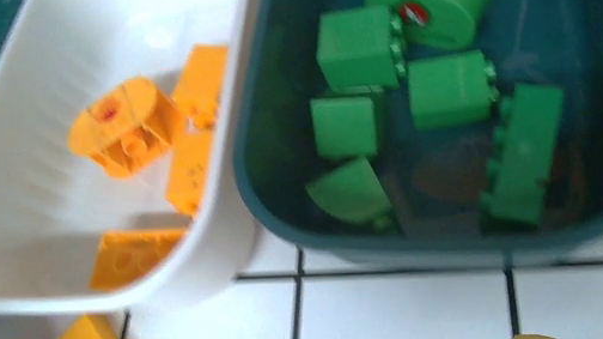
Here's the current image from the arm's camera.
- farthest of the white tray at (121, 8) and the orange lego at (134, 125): The white tray.
